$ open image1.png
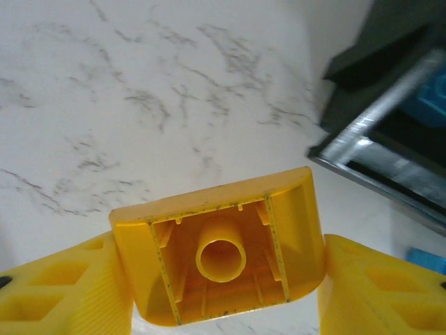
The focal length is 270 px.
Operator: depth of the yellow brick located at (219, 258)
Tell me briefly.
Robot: Somewhere near 7.6 cm.
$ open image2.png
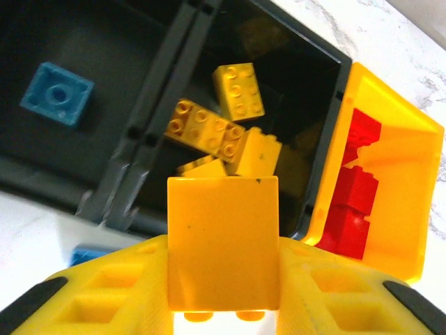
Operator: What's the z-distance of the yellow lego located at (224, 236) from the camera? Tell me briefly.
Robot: Approximately 8.0 cm.
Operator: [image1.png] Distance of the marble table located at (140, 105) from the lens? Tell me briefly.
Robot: 14.3 cm, roughly.
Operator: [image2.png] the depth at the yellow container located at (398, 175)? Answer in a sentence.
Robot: It's about 26.1 cm away.
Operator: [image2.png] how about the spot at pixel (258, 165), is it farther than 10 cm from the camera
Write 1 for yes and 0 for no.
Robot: 1
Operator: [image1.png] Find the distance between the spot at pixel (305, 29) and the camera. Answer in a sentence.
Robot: It's about 16.0 cm away.
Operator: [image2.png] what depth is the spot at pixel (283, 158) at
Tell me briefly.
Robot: Depth: 22.4 cm.
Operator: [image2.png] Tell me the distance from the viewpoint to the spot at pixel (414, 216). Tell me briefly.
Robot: Depth: 23.8 cm.
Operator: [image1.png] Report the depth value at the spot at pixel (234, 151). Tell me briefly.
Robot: Roughly 15.3 cm.
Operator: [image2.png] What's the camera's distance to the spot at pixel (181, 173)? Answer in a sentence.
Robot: That's 20.7 cm.
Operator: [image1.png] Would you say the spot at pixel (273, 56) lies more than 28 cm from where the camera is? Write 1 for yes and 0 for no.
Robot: 0
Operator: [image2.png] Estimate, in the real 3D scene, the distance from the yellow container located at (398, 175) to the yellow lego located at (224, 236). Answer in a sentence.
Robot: I get 24.8 cm.
